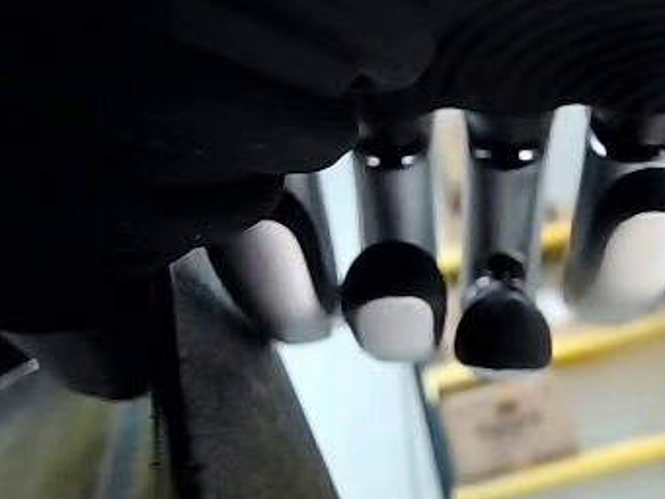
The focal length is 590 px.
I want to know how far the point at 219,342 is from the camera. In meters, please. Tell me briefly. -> In this image, the depth of the point at 219,342 is roughly 0.100 m.
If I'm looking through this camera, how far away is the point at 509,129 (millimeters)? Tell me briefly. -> The depth of the point at 509,129 is 109 mm.
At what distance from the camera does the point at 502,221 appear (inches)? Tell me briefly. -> The depth of the point at 502,221 is 4.9 in.
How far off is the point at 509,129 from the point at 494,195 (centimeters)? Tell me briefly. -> The real-world distance between the point at 494,195 and the point at 509,129 is approximately 1.7 cm.
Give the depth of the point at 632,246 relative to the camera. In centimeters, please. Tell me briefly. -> Relative to the camera, the point at 632,246 sits at a depth of 10.2 cm.
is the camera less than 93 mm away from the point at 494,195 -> No
